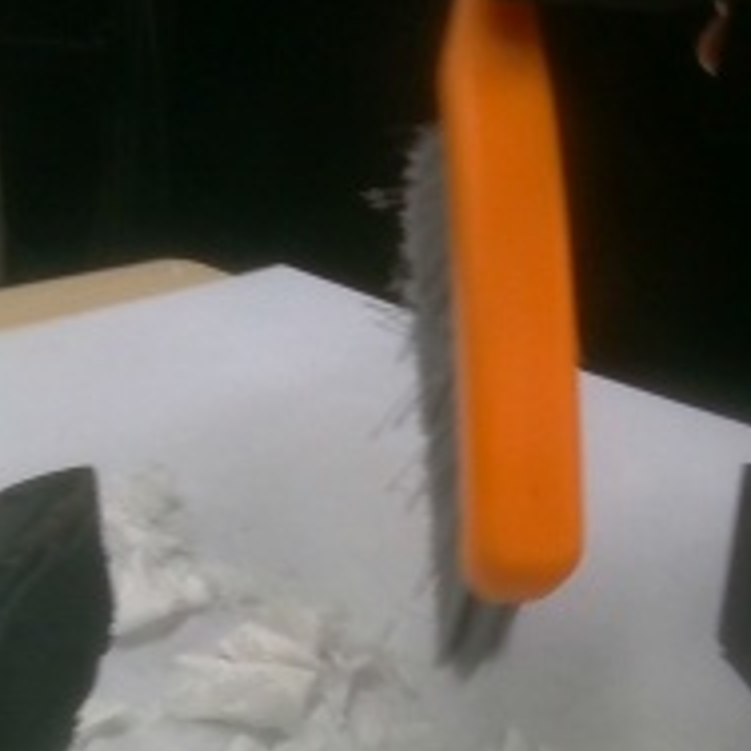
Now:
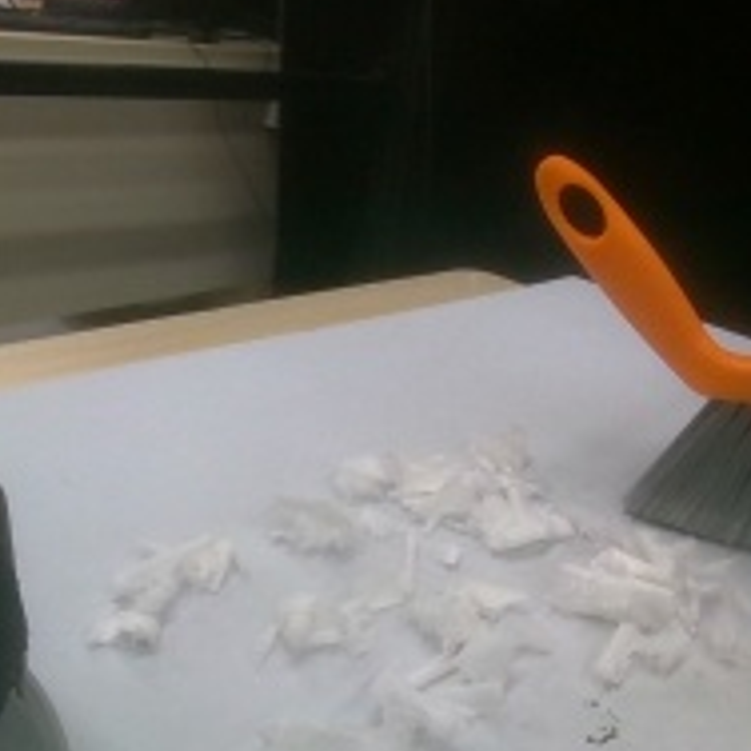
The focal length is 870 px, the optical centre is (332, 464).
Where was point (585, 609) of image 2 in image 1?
[203, 713]
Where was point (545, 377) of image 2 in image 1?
[225, 389]
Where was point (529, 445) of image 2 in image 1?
[186, 480]
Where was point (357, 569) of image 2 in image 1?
out of view
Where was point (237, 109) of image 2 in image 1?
out of view
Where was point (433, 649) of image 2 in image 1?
out of view
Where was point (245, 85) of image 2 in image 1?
out of view
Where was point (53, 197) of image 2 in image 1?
out of view
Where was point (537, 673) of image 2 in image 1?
out of view
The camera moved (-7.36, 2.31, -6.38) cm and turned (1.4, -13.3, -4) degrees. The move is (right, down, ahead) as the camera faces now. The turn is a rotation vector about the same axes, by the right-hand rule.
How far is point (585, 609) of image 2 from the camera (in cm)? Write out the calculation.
In image 1: (203, 713)
Lens distortion: small
Corrected for the turn = (203, 713) rotated by (-1.4, 13.3, 4) degrees = (388, 731)
Shift in x = 388 - 585 = -197 px
Pixels from centre = 388 - 332 = 56 px
Depth = (focal length × move right - pixels from centre × move ahead) / shift = (870 × (-7.36) - 56 × (-6.38)) / (-197) = (-6403.2 - (-357.28)) / (-197) = -6045.92 / (-197) = 30.7 cm
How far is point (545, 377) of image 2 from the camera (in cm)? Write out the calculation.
In image 1: (225, 389)
Lens distortion: small
Corrected for the turn = (225, 389) rotated by (-1.4, 13.3, 4) degrees = (432, 410)
Shift in x = 432 - 545 = -113 px
Pixels from centre = 432 - 332 = 100 px
Depth = (focal length × move right - pixels from centre × move ahead) / shift = (870 × (-7.36) - 100 × (-6.38)) / (-113) = (-6403.2 - (-638)) / (-113) = -5765.2 / (-113) = 51.0 cm
